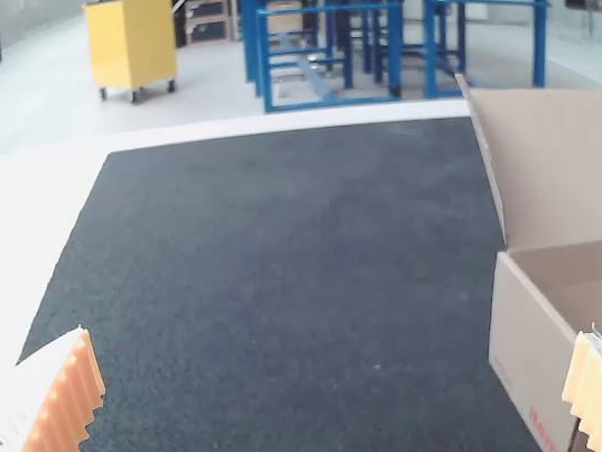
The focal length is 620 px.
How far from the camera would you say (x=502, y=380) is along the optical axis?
40.1cm

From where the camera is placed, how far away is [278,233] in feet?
2.11

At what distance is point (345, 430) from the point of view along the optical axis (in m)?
0.38

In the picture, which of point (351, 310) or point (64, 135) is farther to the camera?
point (64, 135)

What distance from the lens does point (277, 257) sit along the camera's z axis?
1.964 ft

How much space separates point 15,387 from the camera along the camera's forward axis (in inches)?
4.03

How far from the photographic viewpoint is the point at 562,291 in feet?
1.32

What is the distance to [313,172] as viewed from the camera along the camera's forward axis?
808mm

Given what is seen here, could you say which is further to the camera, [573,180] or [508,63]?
[508,63]

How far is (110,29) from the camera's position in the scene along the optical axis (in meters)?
4.91

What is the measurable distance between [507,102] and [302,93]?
3999 millimetres

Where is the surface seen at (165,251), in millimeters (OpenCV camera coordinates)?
(-141, 26, 627)

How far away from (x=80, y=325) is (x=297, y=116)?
663mm

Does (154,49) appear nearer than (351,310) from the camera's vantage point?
No

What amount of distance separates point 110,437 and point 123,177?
0.54 m

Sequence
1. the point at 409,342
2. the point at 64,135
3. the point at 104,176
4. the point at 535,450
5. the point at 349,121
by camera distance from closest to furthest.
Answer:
the point at 535,450
the point at 409,342
the point at 104,176
the point at 349,121
the point at 64,135

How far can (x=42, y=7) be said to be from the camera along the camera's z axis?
7.35 meters

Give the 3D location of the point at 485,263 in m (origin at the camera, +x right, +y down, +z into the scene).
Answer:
(0.172, 0.034, 0.557)

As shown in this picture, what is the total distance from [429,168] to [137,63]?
184.46 inches

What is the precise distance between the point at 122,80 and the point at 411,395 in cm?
510.5

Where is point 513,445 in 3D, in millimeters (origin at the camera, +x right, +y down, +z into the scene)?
(131, 136, 344)

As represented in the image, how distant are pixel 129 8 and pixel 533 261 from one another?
5037mm

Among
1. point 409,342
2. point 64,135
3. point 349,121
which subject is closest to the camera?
point 409,342
